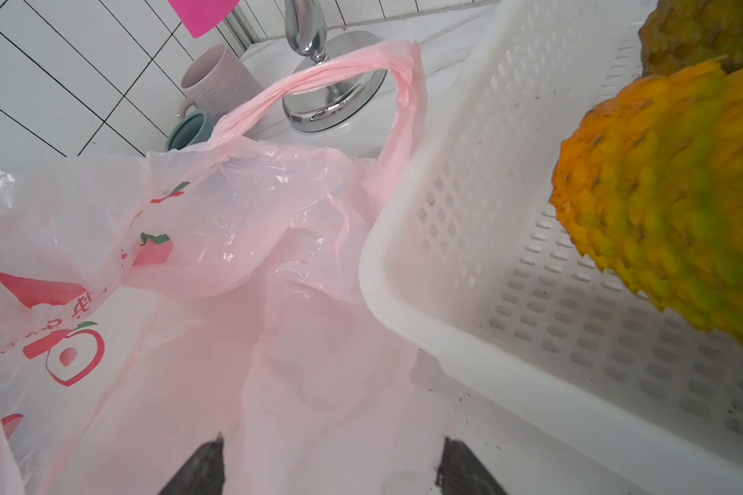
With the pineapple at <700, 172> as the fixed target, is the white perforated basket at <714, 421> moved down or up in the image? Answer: Up.
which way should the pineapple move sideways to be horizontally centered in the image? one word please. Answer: Left.
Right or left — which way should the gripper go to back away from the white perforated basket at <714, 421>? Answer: Left.
